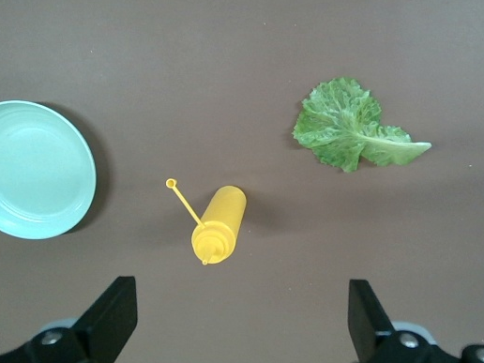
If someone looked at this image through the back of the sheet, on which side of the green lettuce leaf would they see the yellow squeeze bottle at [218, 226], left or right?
Right.
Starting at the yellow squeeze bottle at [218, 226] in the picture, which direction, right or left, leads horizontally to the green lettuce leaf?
Right.
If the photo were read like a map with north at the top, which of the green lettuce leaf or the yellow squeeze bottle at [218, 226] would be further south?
The yellow squeeze bottle.
